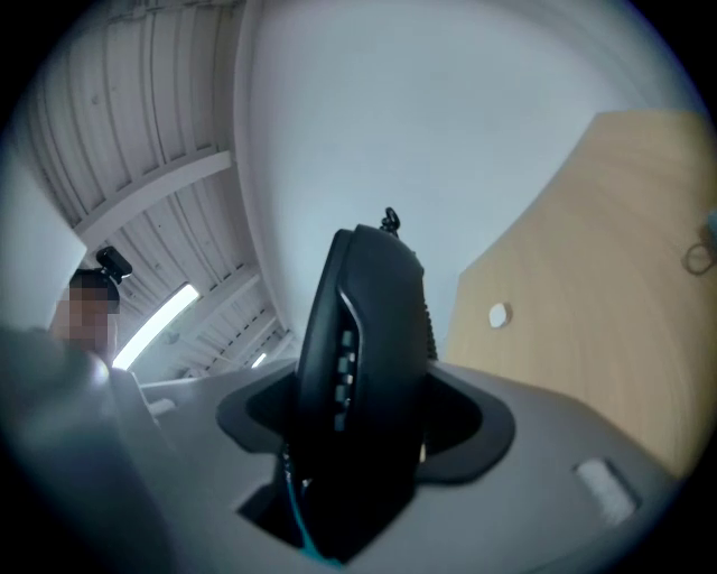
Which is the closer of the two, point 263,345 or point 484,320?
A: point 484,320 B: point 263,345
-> A
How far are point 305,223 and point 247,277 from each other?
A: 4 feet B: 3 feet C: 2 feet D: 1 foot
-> A
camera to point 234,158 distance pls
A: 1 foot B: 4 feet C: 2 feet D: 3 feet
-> D
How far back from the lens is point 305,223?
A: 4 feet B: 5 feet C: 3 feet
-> A
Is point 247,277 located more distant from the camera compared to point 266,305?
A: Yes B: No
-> B
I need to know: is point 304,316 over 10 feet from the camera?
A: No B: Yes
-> A
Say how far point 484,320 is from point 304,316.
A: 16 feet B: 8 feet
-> B
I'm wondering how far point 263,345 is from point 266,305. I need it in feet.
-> 4 feet
